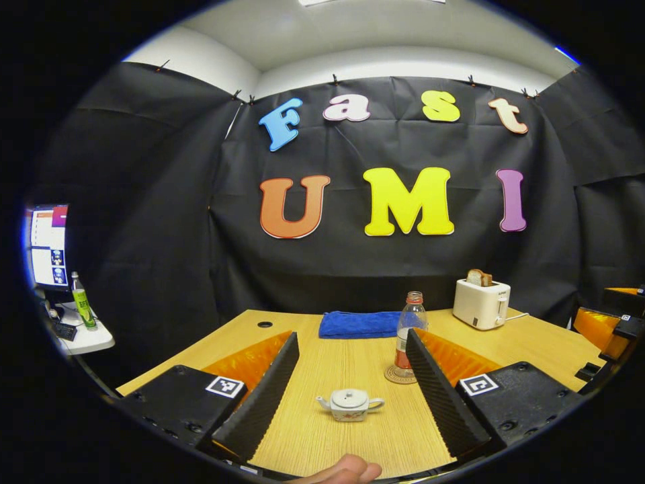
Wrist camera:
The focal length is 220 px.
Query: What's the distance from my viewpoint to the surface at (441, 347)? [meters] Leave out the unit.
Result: 0.099
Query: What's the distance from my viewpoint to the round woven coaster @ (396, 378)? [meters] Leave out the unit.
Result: 0.339
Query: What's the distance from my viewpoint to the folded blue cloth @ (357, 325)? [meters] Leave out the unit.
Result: 0.619
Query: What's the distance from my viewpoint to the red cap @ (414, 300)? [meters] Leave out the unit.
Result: 0.337
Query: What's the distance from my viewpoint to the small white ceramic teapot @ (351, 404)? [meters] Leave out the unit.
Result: 0.209
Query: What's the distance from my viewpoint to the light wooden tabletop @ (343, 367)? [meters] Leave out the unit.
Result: 0.416
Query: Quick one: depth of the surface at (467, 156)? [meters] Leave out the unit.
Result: 0.683
